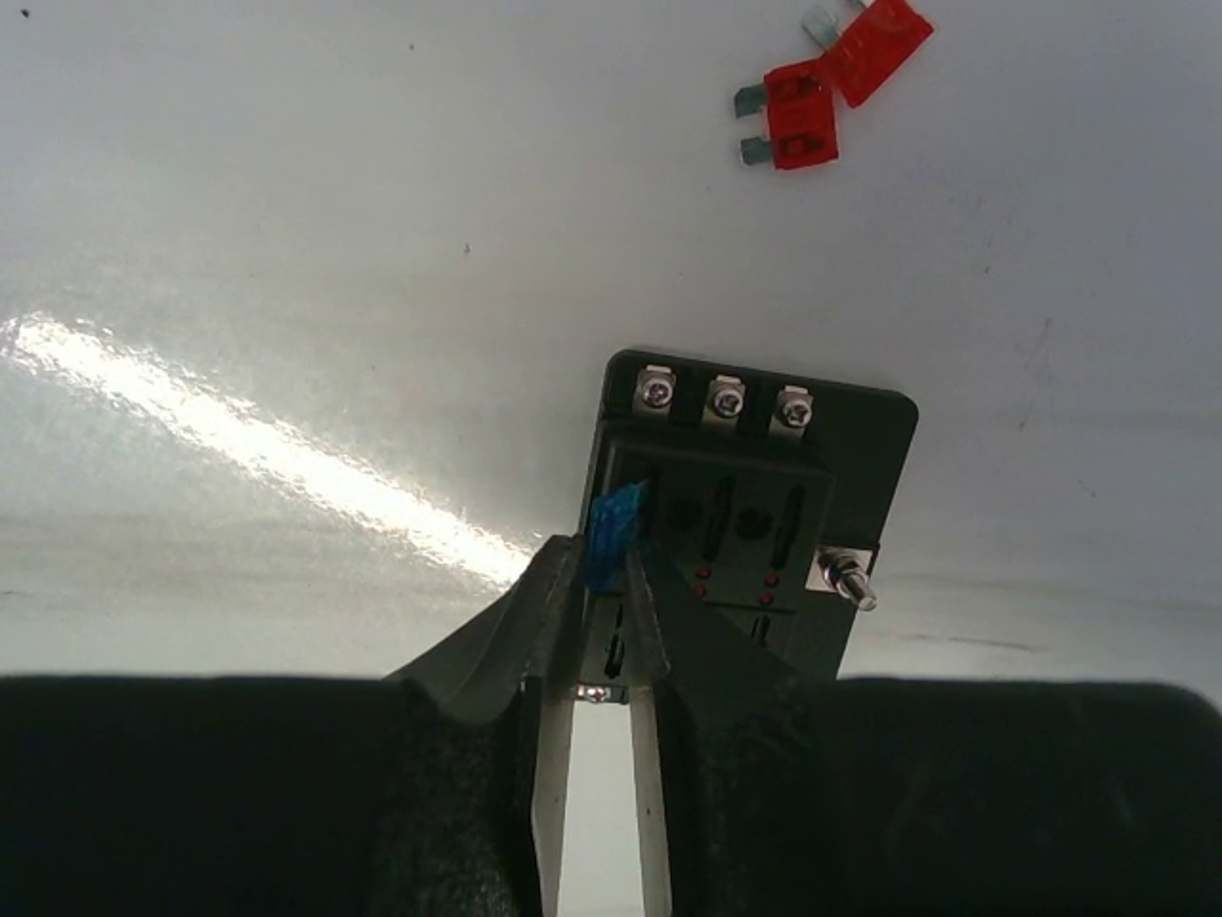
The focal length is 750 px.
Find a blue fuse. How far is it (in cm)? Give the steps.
Location: (617, 511)
Edges: (604, 592), (619, 490)
Apparent size = √((619 − 604)² + (592 − 490)²) = 103 px
True size ≈ 2.0 cm
Distance from the camera = focal length × true size / apparent size = 750 × 2.0 / 103 = 14.6 cm
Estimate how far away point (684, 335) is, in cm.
16.0
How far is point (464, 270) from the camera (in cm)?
15.1
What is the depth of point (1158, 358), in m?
0.17
